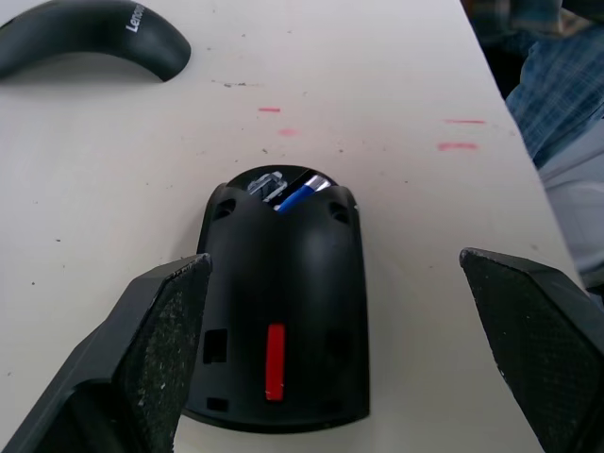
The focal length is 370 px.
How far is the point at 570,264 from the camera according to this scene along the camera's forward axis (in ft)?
0.502

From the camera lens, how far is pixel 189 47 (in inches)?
8.79

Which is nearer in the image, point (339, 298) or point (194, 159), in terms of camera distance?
point (339, 298)

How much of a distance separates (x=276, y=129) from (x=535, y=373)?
15.4cm

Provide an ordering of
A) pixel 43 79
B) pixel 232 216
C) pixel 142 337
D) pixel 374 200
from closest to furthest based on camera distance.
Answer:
pixel 142 337, pixel 232 216, pixel 374 200, pixel 43 79

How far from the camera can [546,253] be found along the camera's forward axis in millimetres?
155

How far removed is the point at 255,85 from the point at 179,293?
16.1 cm

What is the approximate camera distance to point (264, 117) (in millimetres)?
193

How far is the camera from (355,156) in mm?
181

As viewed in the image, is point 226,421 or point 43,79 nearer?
point 226,421

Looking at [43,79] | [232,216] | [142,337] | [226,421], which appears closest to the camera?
[142,337]

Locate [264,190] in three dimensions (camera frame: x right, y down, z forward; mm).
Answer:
(-15, -15, 145)

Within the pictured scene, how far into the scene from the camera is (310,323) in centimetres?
11.2

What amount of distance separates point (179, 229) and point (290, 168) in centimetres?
5.3

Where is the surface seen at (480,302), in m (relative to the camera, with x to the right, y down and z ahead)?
(0.045, 0.018, 0.093)

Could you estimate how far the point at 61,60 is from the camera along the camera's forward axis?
8.36 inches

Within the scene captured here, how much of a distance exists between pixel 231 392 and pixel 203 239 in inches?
2.19

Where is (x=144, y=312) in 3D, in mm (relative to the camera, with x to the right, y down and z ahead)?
(-27, 14, 64)

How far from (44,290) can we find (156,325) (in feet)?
0.323

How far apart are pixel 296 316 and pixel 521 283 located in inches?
2.42

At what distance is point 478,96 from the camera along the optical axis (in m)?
0.212

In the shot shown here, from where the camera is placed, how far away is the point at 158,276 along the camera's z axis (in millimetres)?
75
